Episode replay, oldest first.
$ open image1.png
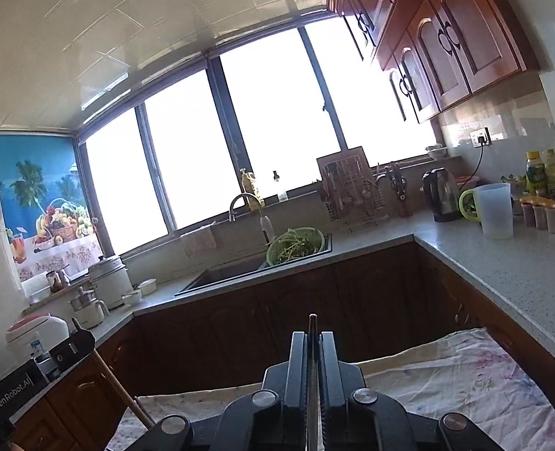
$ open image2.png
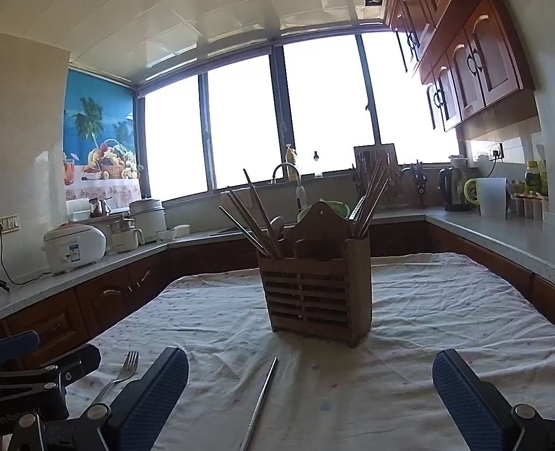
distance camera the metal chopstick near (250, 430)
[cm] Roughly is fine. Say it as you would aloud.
Twenty-two centimetres
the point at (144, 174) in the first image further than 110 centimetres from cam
Yes
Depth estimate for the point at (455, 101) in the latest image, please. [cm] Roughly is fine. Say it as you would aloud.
One hundred twenty-three centimetres
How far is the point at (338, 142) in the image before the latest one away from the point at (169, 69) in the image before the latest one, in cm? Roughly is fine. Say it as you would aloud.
One hundred thirty-nine centimetres
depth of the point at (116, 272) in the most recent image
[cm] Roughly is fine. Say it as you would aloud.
One hundred twenty-four centimetres
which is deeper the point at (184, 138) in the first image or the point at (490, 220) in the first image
The point at (184, 138) in the first image
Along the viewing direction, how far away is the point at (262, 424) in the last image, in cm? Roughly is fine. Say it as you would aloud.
Twenty-two centimetres
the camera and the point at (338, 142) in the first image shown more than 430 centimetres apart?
No
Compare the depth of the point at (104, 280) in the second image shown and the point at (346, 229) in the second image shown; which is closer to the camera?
The point at (346, 229) in the second image shown
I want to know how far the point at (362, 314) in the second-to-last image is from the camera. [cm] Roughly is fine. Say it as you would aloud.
One hundred eighteen centimetres
